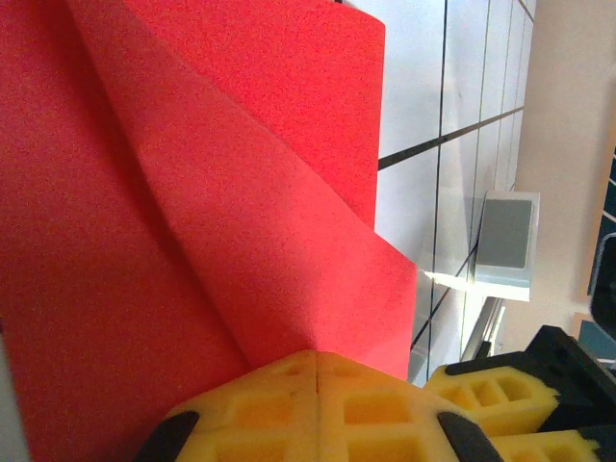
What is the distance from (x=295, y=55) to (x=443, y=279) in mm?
187

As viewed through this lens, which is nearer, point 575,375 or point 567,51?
point 575,375

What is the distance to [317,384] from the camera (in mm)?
74

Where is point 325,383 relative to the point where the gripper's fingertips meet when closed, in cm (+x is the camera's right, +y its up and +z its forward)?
(0.2, 0.5, -2.0)

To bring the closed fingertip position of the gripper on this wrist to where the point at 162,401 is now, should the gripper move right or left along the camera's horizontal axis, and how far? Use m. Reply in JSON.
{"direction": "left", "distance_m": 0.027}

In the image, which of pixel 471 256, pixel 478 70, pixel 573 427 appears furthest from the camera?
pixel 471 256

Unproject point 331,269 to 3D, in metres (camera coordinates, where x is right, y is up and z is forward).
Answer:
(0.007, -0.010, 0.102)

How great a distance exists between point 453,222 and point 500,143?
17.1 centimetres

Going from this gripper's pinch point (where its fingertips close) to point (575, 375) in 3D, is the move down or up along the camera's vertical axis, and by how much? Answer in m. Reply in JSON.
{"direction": "down", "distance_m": 0.023}

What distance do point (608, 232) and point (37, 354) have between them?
675 mm

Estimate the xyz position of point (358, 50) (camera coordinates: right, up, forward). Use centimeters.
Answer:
(1.4, 5.1, 10.5)

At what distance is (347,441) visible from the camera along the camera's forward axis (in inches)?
2.26

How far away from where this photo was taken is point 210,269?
7.2 centimetres

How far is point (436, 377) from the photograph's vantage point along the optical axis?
152 millimetres

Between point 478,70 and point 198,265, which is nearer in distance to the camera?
point 198,265

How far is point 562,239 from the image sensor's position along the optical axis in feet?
1.862

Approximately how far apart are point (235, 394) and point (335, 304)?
0.140 feet

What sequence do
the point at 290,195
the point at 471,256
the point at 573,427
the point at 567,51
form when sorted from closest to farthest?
the point at 290,195 < the point at 573,427 < the point at 471,256 < the point at 567,51

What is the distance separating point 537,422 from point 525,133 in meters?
0.517

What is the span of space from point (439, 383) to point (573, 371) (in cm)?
5.5

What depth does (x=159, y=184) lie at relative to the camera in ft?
0.197

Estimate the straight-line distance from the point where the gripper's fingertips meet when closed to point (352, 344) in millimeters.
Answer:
28

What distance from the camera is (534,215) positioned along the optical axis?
11.94 inches

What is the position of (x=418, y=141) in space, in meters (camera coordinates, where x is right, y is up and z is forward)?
(0.048, 0.039, 0.162)

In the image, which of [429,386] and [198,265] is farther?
[429,386]

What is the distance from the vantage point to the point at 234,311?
78 millimetres

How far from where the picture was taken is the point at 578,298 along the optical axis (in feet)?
1.912
